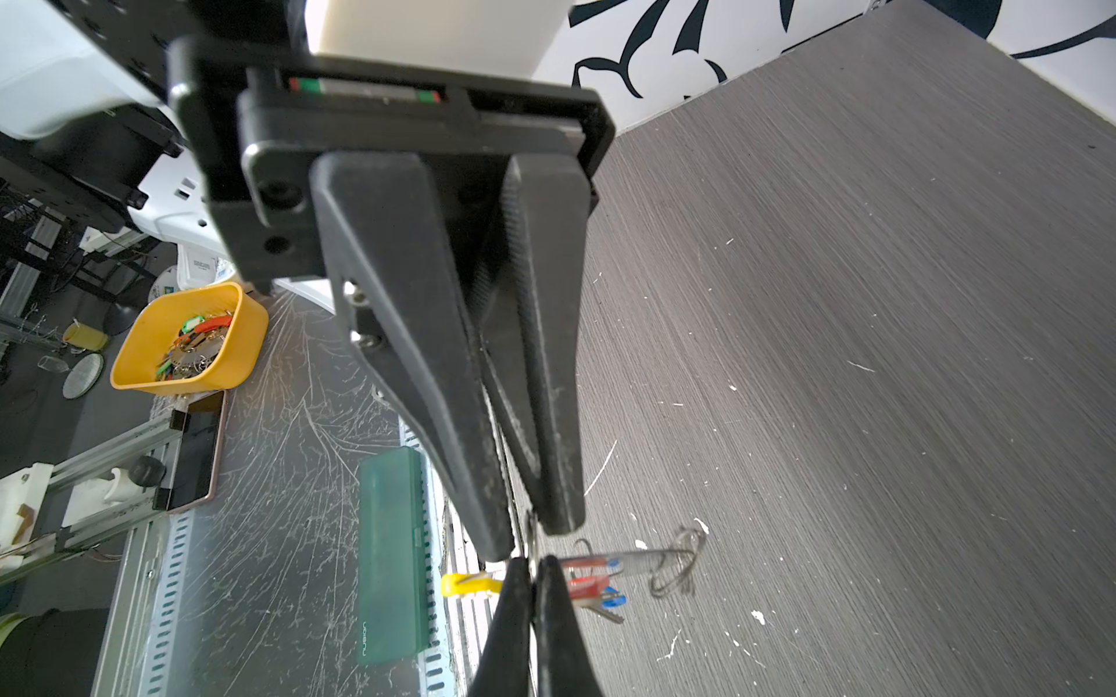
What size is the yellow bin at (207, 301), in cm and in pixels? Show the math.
True size ≈ 25.4 cm
Opposite edges: (121, 347), (266, 331)
Size in the image = √((266 − 121)² + (347 − 331)²) = 146 px
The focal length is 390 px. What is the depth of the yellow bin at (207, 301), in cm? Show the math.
Depth = focal length × true size / size in the image = 390 × 25.4 / 146 = 67.8 cm
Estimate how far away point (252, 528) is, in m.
0.511
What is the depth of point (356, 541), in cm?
46.0
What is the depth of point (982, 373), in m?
0.351
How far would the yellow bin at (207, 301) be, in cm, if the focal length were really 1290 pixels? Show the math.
Depth = focal length × true size / size in the image = 1290 × 25.4 / 146 = 224.4 cm
